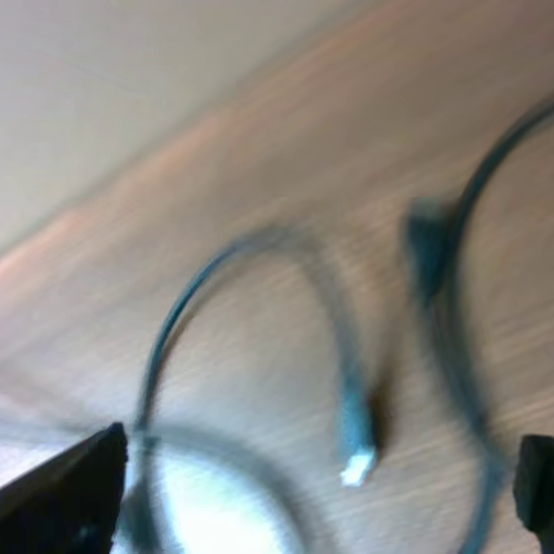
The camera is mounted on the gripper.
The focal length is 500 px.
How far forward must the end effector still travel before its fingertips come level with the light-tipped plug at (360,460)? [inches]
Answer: 3.3 in.
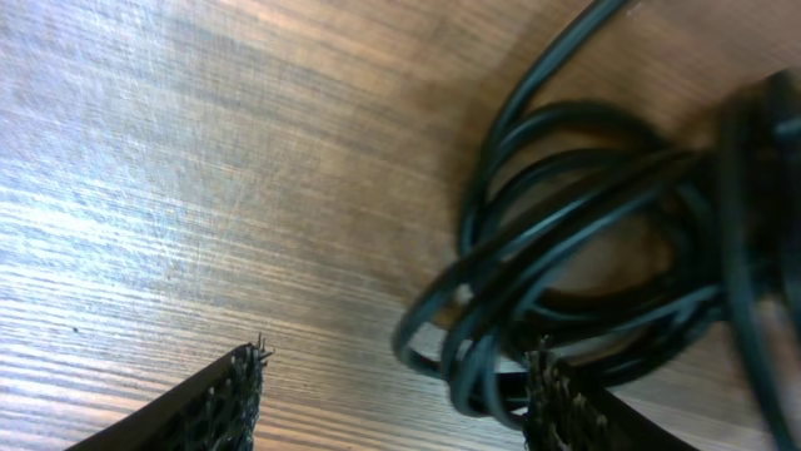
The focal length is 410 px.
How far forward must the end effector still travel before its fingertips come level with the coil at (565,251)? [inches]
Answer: 1.1 in.
